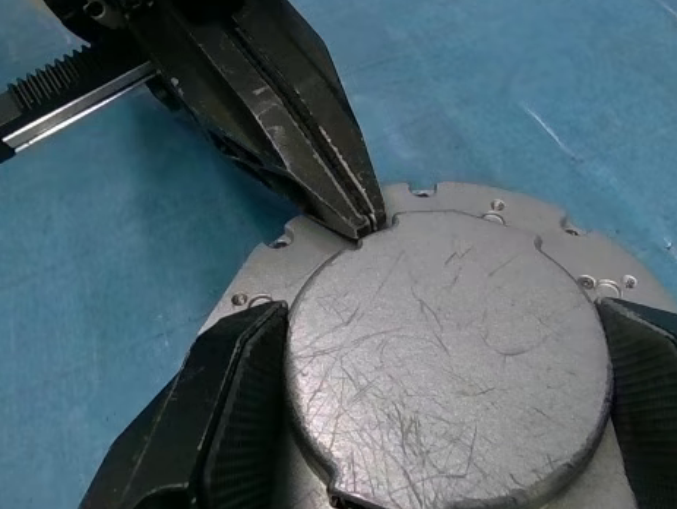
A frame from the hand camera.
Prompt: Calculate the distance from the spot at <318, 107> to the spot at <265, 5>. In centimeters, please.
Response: around 3.0 centimeters

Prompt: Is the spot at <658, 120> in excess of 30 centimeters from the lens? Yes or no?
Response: no

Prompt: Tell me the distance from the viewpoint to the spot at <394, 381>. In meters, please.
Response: around 0.088 meters

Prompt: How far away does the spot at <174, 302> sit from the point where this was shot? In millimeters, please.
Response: around 174 millimeters

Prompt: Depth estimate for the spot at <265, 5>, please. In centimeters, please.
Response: around 12.6 centimeters

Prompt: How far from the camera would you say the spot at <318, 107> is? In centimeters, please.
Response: around 11.4 centimeters

